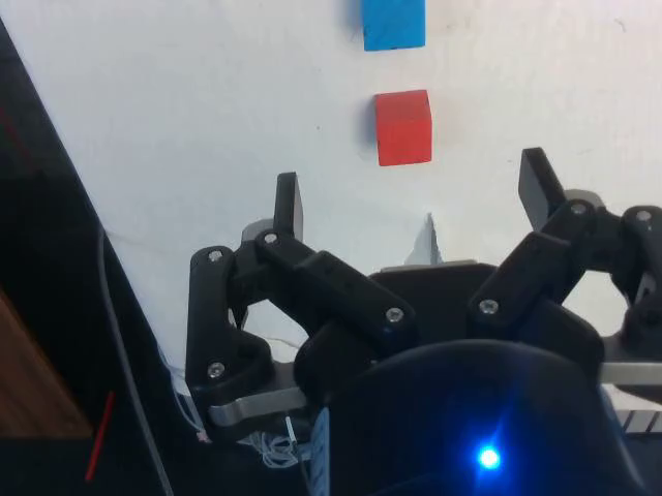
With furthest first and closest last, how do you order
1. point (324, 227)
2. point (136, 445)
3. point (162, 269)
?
1. point (136, 445)
2. point (162, 269)
3. point (324, 227)

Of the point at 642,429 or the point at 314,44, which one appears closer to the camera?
the point at 314,44

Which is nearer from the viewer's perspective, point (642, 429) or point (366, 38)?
point (366, 38)

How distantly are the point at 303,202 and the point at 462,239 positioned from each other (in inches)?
7.50

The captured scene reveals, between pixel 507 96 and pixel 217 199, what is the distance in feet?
1.049

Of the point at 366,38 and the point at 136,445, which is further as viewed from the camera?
the point at 136,445

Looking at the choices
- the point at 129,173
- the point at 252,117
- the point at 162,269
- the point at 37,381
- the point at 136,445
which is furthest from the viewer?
the point at 136,445

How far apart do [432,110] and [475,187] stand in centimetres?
11.0

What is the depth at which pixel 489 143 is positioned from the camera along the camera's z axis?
0.632 m

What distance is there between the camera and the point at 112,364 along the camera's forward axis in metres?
1.181

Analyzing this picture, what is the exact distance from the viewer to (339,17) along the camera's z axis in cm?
54.1

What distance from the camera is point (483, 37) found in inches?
21.73

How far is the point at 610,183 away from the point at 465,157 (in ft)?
0.521

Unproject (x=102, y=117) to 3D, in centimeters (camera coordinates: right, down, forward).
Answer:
(-22.5, -13.9, 62.0)

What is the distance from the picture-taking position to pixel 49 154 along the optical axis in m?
1.513

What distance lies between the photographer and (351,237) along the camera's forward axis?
0.730 m

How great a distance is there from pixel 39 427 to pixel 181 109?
2.500 feet

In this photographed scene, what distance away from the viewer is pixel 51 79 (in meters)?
0.590

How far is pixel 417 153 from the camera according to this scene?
578 mm

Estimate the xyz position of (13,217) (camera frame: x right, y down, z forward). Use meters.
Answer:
(-0.596, -0.078, 1.186)

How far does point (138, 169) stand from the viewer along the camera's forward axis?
2.186ft

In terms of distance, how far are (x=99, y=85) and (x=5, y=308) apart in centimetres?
44.3

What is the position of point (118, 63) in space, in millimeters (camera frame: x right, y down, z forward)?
(-195, -178, 576)
